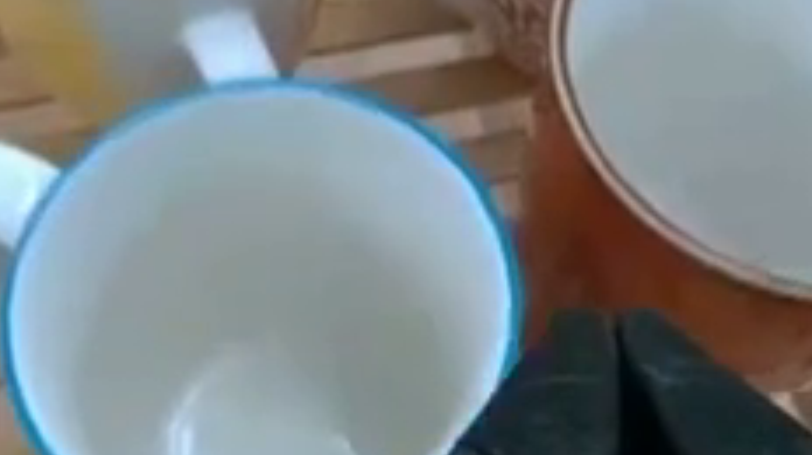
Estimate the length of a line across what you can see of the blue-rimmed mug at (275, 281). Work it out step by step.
True span ≈ 8.4 cm
Edges: (23, 424), (471, 171)
Span in the image = √((471 − 23)² + (424 − 171)²) = 515 px
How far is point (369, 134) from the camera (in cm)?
21.2
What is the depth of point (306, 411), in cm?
27.5
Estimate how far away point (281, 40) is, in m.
0.259
